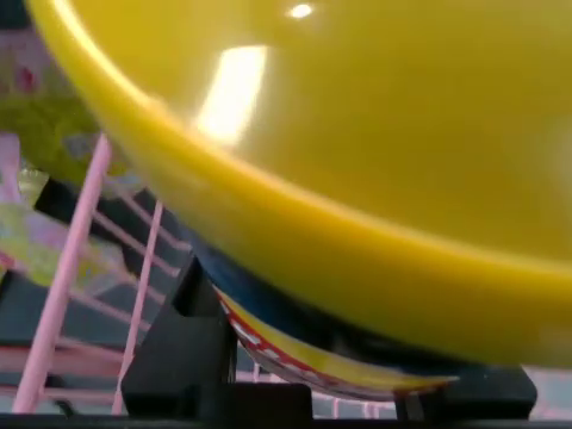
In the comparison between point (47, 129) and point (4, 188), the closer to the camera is point (4, 188).
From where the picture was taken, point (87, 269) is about 34.6 centimeters away.
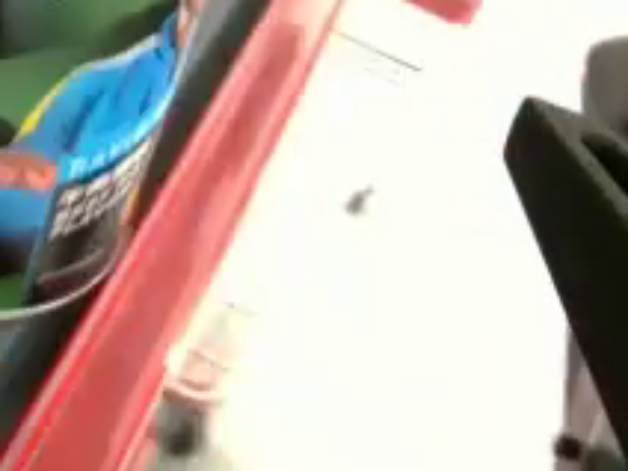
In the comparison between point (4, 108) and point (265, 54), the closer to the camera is point (4, 108).
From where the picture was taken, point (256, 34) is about 29.2 centimeters away.
